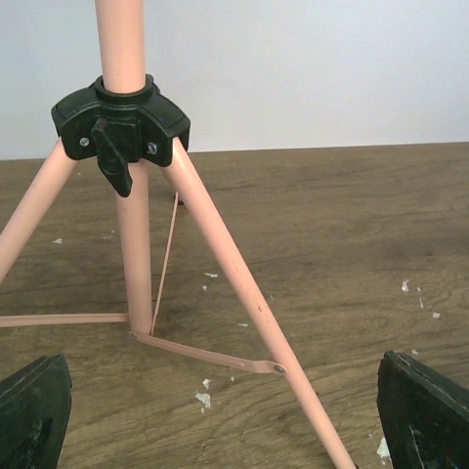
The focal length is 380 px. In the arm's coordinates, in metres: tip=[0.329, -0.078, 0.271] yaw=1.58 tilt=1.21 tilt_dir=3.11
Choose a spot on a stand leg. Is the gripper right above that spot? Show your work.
Stand leg: at (58, 166)
Going straight down, the gripper lands: below the picture
Error right in the picture ≈ -0.076 m
Error up in the picture ≈ 0.108 m
Picture right, in the arm's axes = (cos(yaw), sin(yaw)) = (cos(1.58), sin(1.58)) = (-0.009, 1.000)
Picture up, in the arm's axes = (-sin(yaw), cos(yaw)) = (-1.000, -0.009)
Move = error right × picture right + error up × picture up = -0.076 × (-0.009, 1.000) + 0.108 × (-1.000, -0.009) = (-0.107, -0.077) m
Goal = tip + move = (0.329, -0.078) + (-0.107, -0.077) = (0.222, -0.155) m
Distance to move = √((-0.107)² + (-0.077)²) = 0.132 m
Lined up (within 0.02 m)? 0.132 ≥ 0.02, so no
